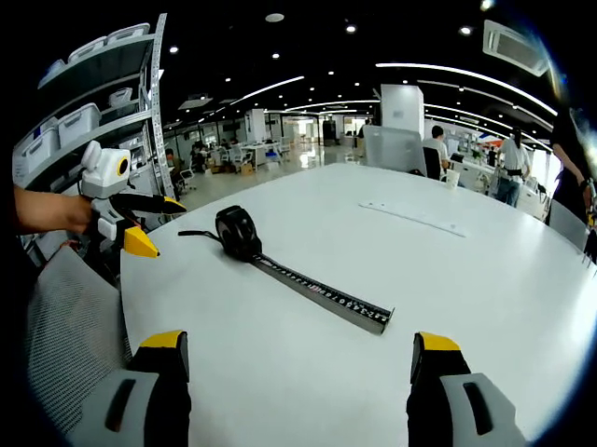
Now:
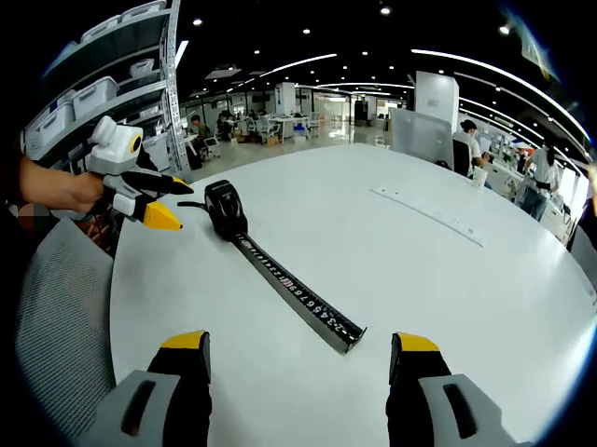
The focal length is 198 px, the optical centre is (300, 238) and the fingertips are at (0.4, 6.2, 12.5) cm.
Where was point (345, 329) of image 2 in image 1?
[376, 314]
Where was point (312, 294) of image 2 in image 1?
[341, 293]
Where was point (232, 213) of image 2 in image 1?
[249, 235]
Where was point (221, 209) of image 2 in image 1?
[238, 232]
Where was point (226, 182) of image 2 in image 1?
[238, 208]
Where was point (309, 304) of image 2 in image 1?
[341, 302]
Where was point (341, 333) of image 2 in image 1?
[374, 318]
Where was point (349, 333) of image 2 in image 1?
[380, 316]
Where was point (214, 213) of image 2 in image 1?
[228, 237]
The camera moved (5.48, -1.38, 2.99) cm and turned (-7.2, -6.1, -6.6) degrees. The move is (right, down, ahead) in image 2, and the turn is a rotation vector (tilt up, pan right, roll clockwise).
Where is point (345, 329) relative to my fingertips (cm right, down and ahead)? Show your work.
Same point in image 1: (376, 314)
Lens distortion: too large to triangulate
Depth ≈ 16.5 cm
Right of the camera ≈ 4.1 cm
Down from the camera ≈ 8.4 cm
Offset = (right, down, depth) − fingertips = (4.1, 8.4, 16.5) − (0.4, 6.2, 12.5) = (3.7, 2.2, 4.0) cm
If I closed now, would that point be between the fingertips? no
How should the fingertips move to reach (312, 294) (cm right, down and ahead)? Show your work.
Same point in image 1: (341, 293)
Lens distortion: small
Corrected for the turn = (341, 293) rotated by (7.2, 6.1, 6.6) degrees = (357, 274)
Parallax in x = 357 − 312 = 45 px
Pixels from centre = 357 − 300 = 57 px
Depth = (focal length × move right − pixels from centre × move ahead) / parallax = (198 × 5.48 − 57 × 2.99) / 45 = (1085.04 − 170.43) / 45 = 914.61 / 45 = 20.3 cm
Right of the camera ≈ 1.3 cm
Down from the camera ≈ 6.0 cm
Offset = (right, down, depth) − fingertips = (1.3, 6.0, 20.3) − (0.4, 6.2, 12.5) = (0.9, -0.2, 7.8) cm
If I closed now, would that point be between the fingertips? no
